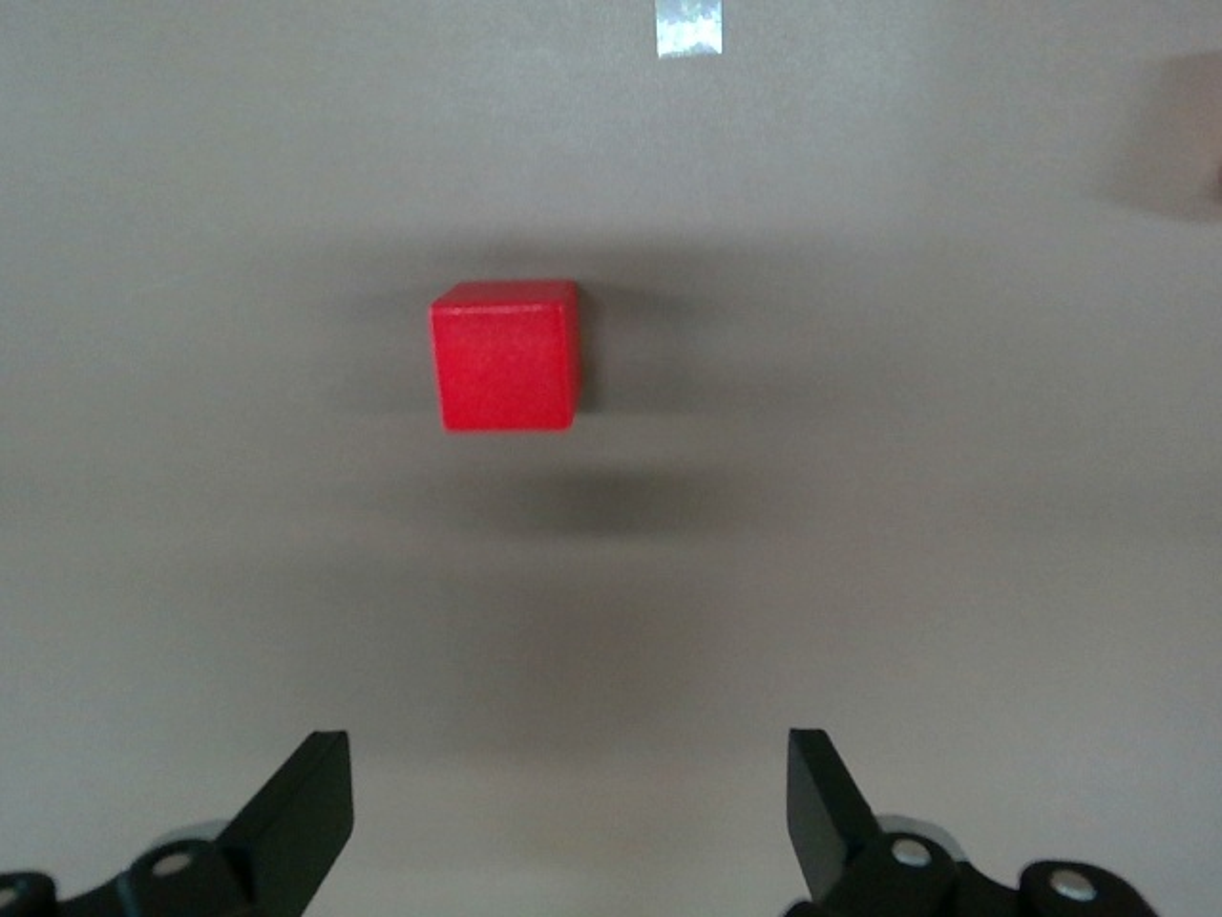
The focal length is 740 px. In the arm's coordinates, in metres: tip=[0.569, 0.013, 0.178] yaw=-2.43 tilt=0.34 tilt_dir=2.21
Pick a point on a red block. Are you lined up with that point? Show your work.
Red block: at (506, 354)
Going straight down, the gripper lands at: (601, 436)
Offset right in the image ≈ -0.031 m
Offset up in the image ≈ 0.052 m
Image right, in the arm's axes = (cos(yaw), sin(yaw)) = (cos(-2.43), sin(-2.43)) = (-0.757, -0.653)
Image up, in the arm's axes = (-sin(yaw), cos(yaw)) = (0.653, -0.757)
Move = offset right × image right + offset up × image up = -0.031 × (-0.757, -0.653) + 0.052 × (0.653, -0.757) = (0.057, -0.019) m
New position = tip + move = (0.569, 0.013) + (0.057, -0.019) = (0.626, -0.006) m
Distance to move = √(0.057² + (-0.019)²) = 0.060 m
Lined up (within 0.02 m)? 0.060 ≥ 0.02, so no
